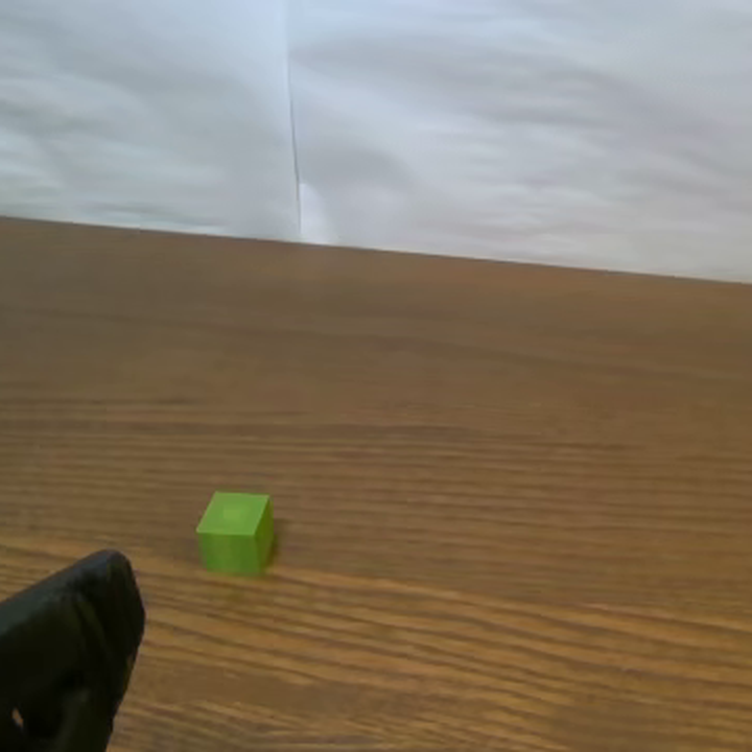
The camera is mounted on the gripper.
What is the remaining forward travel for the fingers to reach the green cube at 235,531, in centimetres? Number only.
16.3
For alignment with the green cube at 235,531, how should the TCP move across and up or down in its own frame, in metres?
left 0.109, down 0.130
